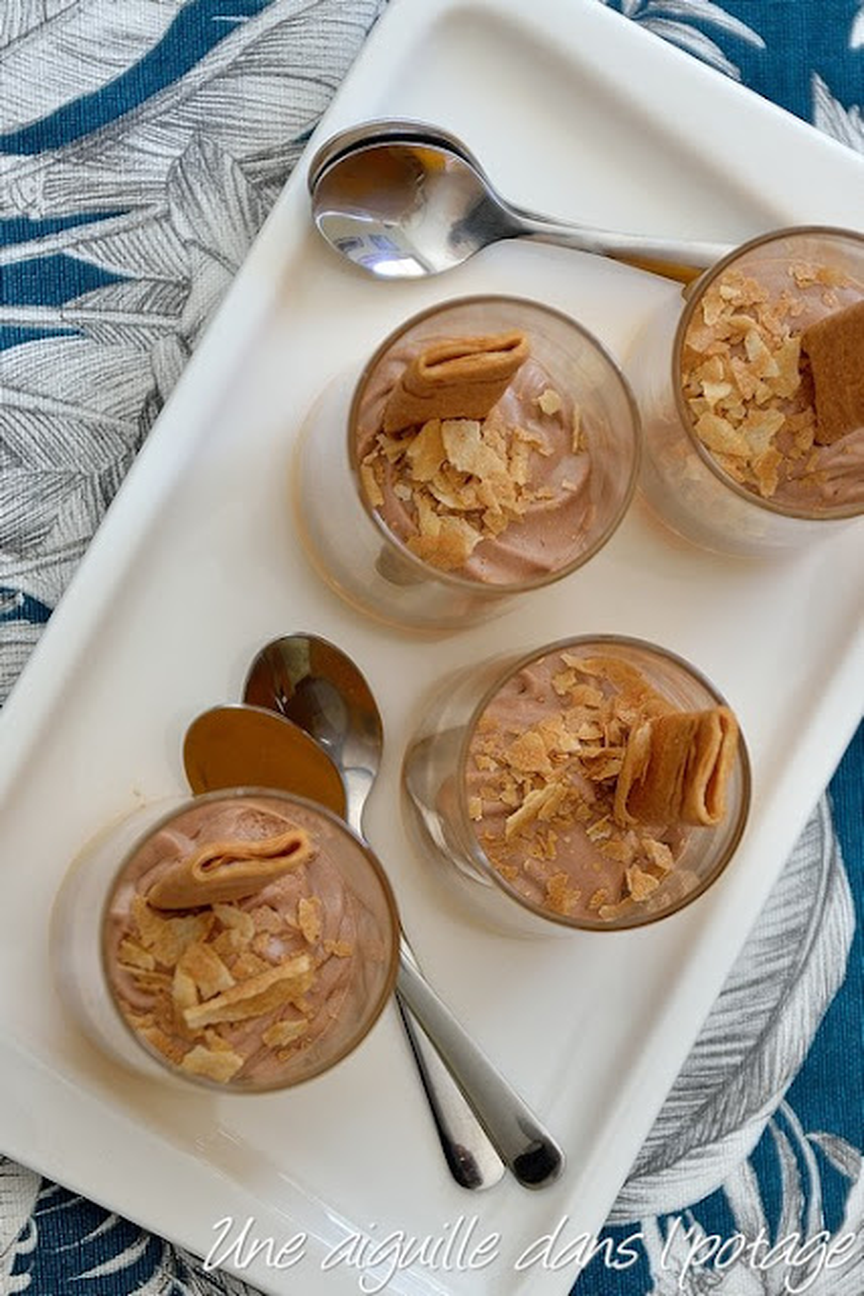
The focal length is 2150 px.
1. Is the dessert glass with topping seen at [227, 940] more than 0.14 m in width? Write 1 for yes and 0 for no.
0
2. width of the rim of glass seen at [383, 889]?
0.063 m
3. What's the real length of the spoon handle seen at [427, 1062], longest dimension?
0.100 m
4. Longest side of the silver spoon seen at [357, 756] — how long?
0.136 m
5. what depth is the rim of glass seen at [383, 889] at
0.453 m
